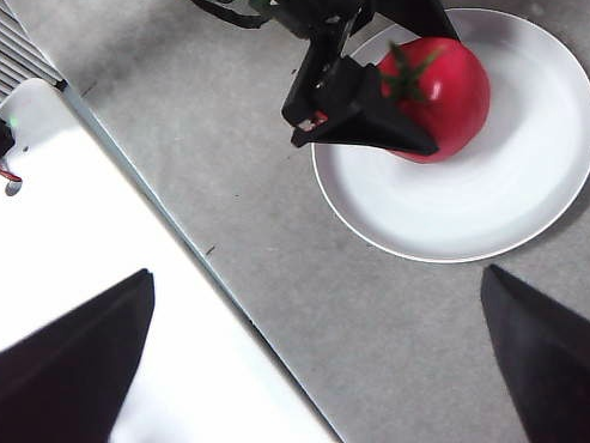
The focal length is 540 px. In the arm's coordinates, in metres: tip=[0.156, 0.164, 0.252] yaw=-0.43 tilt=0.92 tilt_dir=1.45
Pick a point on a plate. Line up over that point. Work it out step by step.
Plate: pixel (524, 192)
Spot straight below the gripper: (462, 380)
Offset right in the image ≈ 0.052 m
Offset up in the image ≈ 0.107 m
Image right, in the arm's axes = (cos(yaw), sin(yaw)) = (cos(-0.43), sin(-0.43)) = (0.909, -0.417)
Image up, in the arm's axes = (-sin(yaw), cos(yaw)) = (0.417, 0.909)
Move = offset right · image right + offset up · image up = 0.052 · (0.909, -0.417) + 0.107 · (0.417, 0.909) = (0.092, 0.076) m
New position = tip + move = (0.156, 0.164) + (0.092, 0.076) = (0.248, 0.240) m
Distance to move = √(0.092² + 0.076²) = 0.119 m
Already lined up (within 0.02 m)? 0.119 ≥ 0.02, so no
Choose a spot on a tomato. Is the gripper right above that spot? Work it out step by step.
Tomato: pixel (445, 102)
Spot straight below the gripper: (462, 380)
Offset right in the image ≈ 0.016 m, ignoring height (the point only appears left of the landing spot because of the viewpoint)
Offset up in the image ≈ 0.144 m
Image right, in the arm's axes = (cos(yaw), sin(yaw)) = (cos(-0.43), sin(-0.43)) = (0.909, -0.417)
Image up, in the arm's axes = (-sin(yaw), cos(yaw)) = (0.417, 0.909)
Move = offset right · image right + offset up · image up = 0.016 · (0.909, -0.417) + 0.144 · (0.417, 0.909) = (0.075, 0.124) m
New position = tip + move = (0.156, 0.164) + (0.075, 0.124) = (0.231, 0.288) m
Distance to move = √(0.075² + 0.124²) = 0.145 m
Lined up (within 0.02 m)? 0.145 ≥ 0.02, so no
